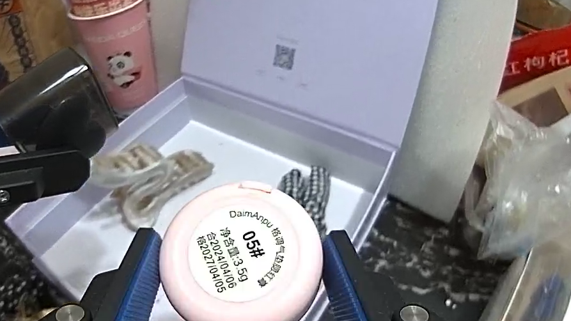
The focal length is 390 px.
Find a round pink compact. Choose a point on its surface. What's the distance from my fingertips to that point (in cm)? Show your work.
Where the fingertips would meet: at (246, 242), depth ~ 12.9 cm
Round pink compact: at (242, 252), depth ~ 10.8 cm
Forward = object depth - fingertip depth = 10.8 - 12.9 = -2.1 cm
Right of the fingertips ~ -0.1 cm
Down from the fingertips ~ -0.3 cm
Total distance = sqrt(forward**2 + right**2 + down**2) = sqrt((-2.1)**2 + (-0.1)**2 + (-0.3)**2) = 2.1 cm
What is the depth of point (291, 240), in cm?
10.7
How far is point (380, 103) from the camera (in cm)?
28.6
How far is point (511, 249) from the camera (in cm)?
20.7
